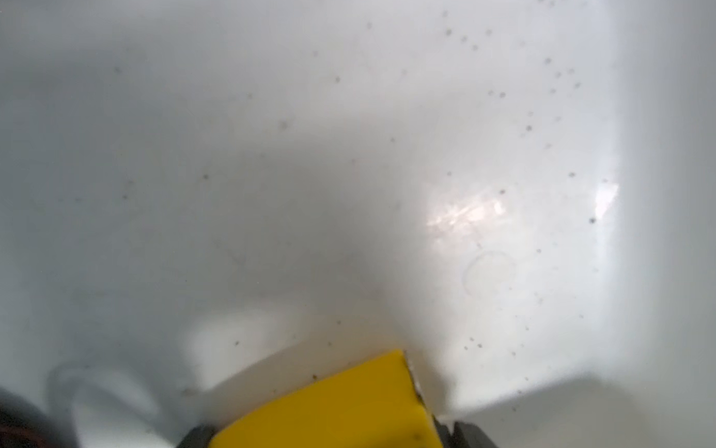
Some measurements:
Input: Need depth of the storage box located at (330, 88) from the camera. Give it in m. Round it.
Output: The storage box located at (330, 88) sits about 0.06 metres away.
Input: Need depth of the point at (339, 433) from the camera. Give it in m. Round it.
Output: The point at (339, 433) sits about 0.07 metres away.
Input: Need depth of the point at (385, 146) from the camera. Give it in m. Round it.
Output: The point at (385, 146) sits about 0.07 metres away.
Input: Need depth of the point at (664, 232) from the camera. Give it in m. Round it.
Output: The point at (664, 232) sits about 0.08 metres away.
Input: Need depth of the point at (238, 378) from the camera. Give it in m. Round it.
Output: The point at (238, 378) sits about 0.08 metres away.
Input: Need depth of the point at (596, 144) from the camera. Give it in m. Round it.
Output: The point at (596, 144) sits about 0.07 metres away.
